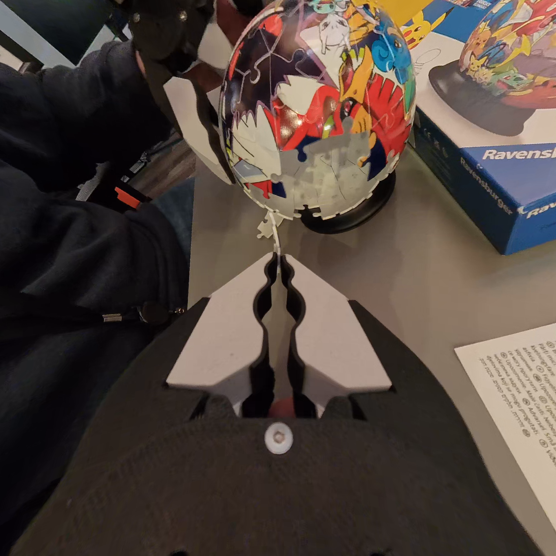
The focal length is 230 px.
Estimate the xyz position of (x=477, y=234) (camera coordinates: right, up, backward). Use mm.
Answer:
(127, 28, -149)

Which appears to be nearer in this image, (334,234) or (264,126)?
(264,126)

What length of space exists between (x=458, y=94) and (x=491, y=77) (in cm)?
1.5

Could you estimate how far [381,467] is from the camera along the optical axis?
0.149ft

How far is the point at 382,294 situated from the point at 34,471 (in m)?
0.294

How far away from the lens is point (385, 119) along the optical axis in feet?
0.388

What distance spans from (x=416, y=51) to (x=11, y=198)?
1.219ft

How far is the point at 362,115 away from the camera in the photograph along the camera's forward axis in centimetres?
11.3

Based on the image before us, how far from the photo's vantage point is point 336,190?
13.8 cm

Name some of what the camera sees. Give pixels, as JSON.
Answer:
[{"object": "black stand", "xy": [355, 210]}]

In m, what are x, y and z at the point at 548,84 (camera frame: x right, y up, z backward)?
(0.132, 0.094, -0.114)

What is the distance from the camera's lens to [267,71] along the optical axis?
11.2cm

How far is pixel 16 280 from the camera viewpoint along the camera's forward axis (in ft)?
0.660

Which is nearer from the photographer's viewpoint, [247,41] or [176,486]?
[176,486]

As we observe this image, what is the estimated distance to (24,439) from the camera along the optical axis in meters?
0.171

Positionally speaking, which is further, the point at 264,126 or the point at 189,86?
the point at 189,86

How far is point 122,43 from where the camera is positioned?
0.906ft

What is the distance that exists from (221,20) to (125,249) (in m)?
0.242
